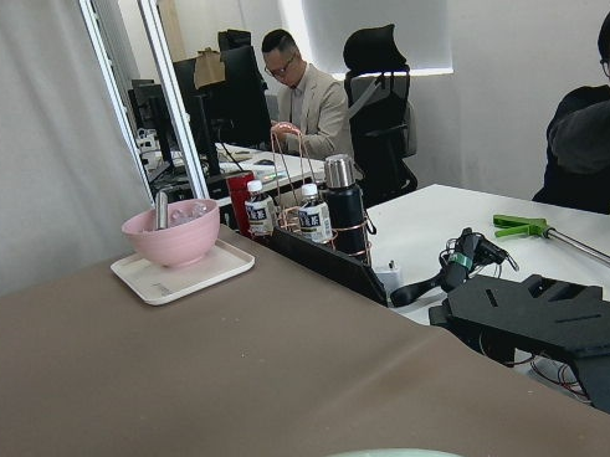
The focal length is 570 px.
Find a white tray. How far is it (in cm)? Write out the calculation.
Position in the image: (158, 285)
Edges: (126, 282), (253, 262)
Apparent size = √((253 − 126)² + (282 − 262)²) = 129 px
True size ≈ 26.2 cm
Distance from the camera = focal length × true size / apparent size = 570 × 26.2 / 129 = 115.8 cm
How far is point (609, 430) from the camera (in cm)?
53.7
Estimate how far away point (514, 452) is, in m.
0.537
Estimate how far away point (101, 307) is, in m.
1.056
